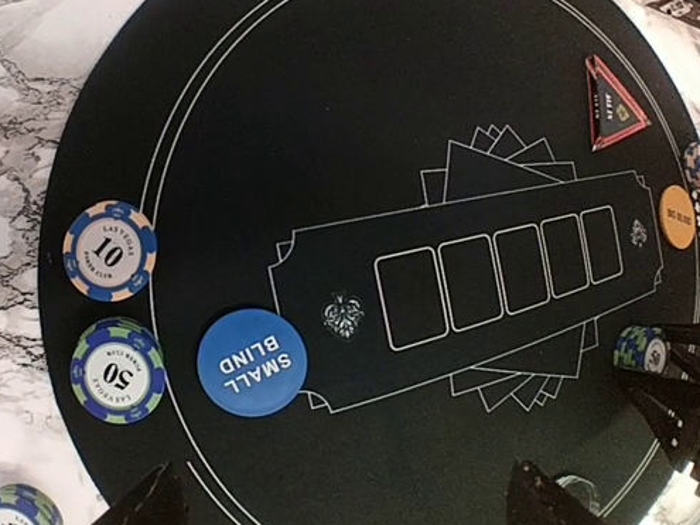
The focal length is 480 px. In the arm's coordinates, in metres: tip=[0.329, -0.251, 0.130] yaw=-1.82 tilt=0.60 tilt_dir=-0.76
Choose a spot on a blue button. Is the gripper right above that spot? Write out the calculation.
Blue button: pixel (253, 362)
Spot straight below the gripper: (262, 388)
Gap right in the picture ≈ -0.003 m
Gap up in the picture ≈ 0.012 m
Picture right, in the arm's axes = (cos(yaw), sin(yaw)) = (cos(-1.82), sin(-1.82)) = (-0.247, -0.969)
Picture up, in the arm's axes = (-sin(yaw), cos(yaw)) = (0.969, -0.247)
Move = gap right × picture right + gap up × picture up = -0.003 × (-0.247, -0.969) + 0.012 × (0.969, -0.247) = (0.012, 0.000) m
Target = tip + move = (0.329, -0.251) + (0.012, 0.000) = (0.341, -0.251) m
Distance to move = √(0.012² + 0.000²) = 0.012 m
Lined up (within 0.02 m)? 0.012 < 0.02, so yes
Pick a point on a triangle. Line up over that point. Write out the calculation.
Triangle: pixel (618, 116)
Spot straight below the gripper: (262, 388)
Gap right in the picture ≈ 0.240 m
Gap up in the picture ≈ 0.154 m
Picture right, in the arm's axes = (cos(yaw), sin(yaw)) = (cos(-1.82), sin(-1.82)) = (-0.247, -0.969)
Picture up, in the arm's axes = (-sin(yaw), cos(yaw)) = (0.969, -0.247)
Move = gap right × picture right + gap up × picture up = 0.240 × (-0.247, -0.969) + 0.154 × (0.969, -0.247) = (0.090, -0.271) m
Target = tip + move = (0.329, -0.251) + (0.090, -0.271) = (0.419, -0.522) m
Distance to move = √(0.090² + (-0.271)²) = 0.286 m
Lined up before moving (within 0.02 m)? 0.286 ≥ 0.02, so no
